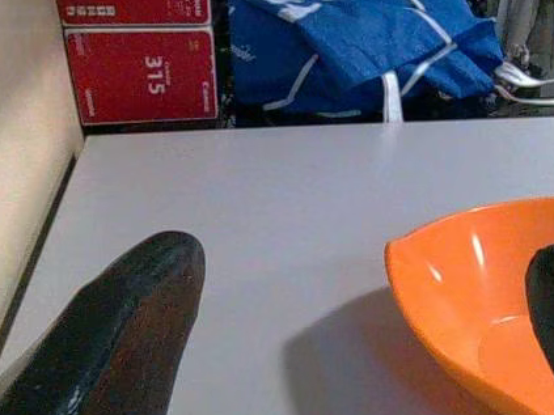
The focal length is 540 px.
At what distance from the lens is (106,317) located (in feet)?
0.231

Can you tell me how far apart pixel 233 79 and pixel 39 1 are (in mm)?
240

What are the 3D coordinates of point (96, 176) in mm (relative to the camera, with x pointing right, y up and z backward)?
(-163, 28, -506)

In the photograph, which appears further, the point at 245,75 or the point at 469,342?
the point at 245,75

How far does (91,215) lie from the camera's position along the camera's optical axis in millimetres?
445

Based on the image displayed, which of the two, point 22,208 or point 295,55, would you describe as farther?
point 295,55

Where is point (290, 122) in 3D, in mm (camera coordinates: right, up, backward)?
(18, 106, -679)

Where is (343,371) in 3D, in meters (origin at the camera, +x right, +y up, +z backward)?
(0.036, -0.089, -0.287)

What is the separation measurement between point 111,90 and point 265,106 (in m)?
0.183

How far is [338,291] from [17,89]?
290mm

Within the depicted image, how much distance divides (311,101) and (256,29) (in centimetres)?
10.7

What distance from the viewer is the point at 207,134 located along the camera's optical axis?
60.1 cm

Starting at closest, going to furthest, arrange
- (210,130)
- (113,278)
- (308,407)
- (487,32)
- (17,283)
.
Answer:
1. (113,278)
2. (308,407)
3. (17,283)
4. (210,130)
5. (487,32)

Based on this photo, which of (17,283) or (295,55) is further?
(295,55)

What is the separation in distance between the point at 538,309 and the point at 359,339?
0.724ft

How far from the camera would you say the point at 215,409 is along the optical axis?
26.6 centimetres

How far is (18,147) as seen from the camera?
420 millimetres

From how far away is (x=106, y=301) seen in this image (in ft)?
0.241

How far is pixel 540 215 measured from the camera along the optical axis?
33.0 centimetres

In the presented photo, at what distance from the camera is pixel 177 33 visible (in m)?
0.615

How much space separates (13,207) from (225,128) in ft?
1.030

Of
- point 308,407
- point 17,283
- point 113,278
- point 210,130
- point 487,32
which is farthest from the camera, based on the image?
point 487,32

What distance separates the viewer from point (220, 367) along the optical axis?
0.291 metres
